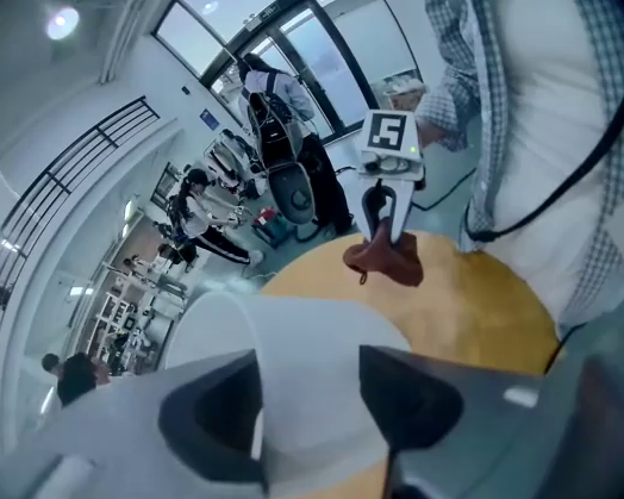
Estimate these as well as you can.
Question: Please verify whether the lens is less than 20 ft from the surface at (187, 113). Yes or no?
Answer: Yes.

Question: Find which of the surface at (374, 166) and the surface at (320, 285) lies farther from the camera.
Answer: The surface at (320, 285).

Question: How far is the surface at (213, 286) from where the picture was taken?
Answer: 8.7 ft.

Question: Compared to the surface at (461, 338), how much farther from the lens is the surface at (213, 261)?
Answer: 9.7 ft.

